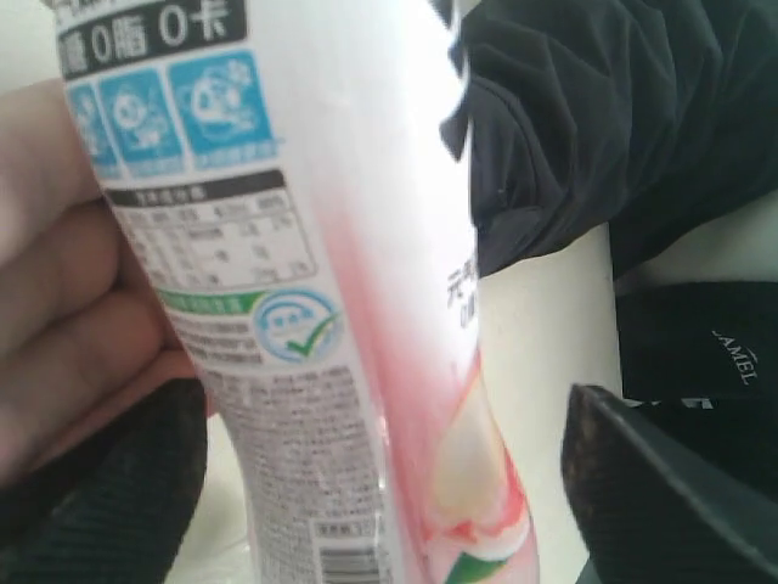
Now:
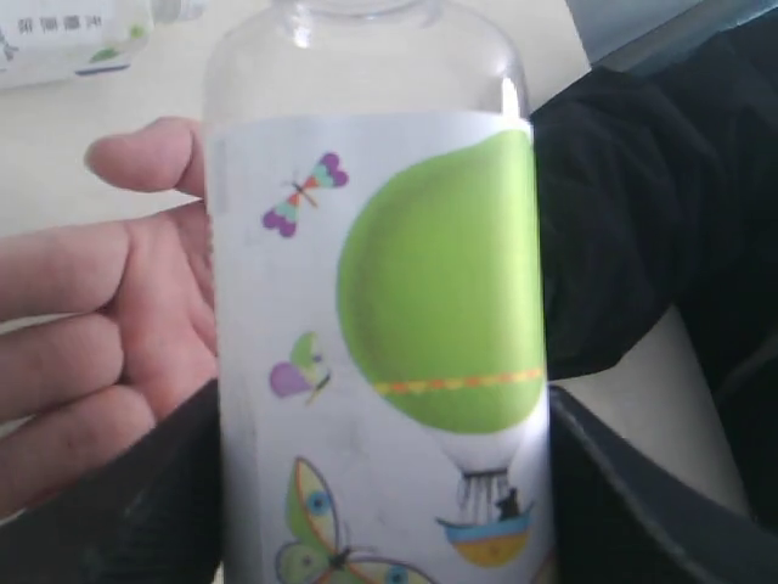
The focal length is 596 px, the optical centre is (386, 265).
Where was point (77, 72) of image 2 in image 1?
out of view
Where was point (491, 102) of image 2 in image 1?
out of view
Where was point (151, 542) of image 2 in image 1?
on the gripper
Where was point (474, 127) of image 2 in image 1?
out of view
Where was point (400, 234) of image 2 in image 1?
out of view
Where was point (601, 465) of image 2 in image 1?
on the gripper
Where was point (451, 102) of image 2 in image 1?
out of view
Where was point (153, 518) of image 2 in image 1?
on the gripper
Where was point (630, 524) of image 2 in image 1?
on the gripper
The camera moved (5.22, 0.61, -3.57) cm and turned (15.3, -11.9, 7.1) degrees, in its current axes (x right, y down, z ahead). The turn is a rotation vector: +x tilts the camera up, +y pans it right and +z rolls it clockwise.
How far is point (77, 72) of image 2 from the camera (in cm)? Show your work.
In image 1: out of view, so can't triangulate
Depth by eye ≈ 23.3 cm
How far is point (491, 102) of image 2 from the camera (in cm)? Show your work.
In image 1: out of view, so can't triangulate
Depth by eye ≈ 9.8 cm
